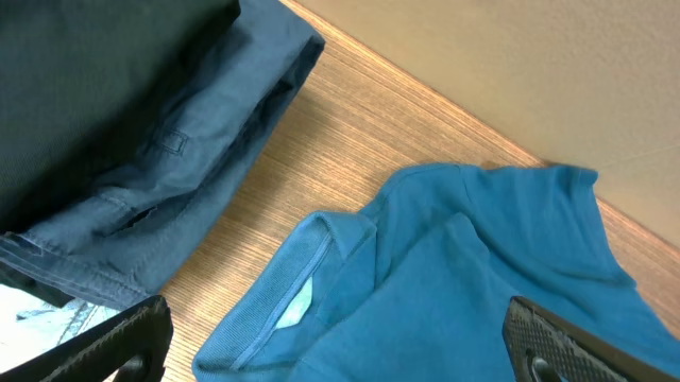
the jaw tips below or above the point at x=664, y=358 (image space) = above
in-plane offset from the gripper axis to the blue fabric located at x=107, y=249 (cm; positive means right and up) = -14, -5
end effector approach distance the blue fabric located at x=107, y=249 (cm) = 10
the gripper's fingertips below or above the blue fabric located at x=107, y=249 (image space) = below
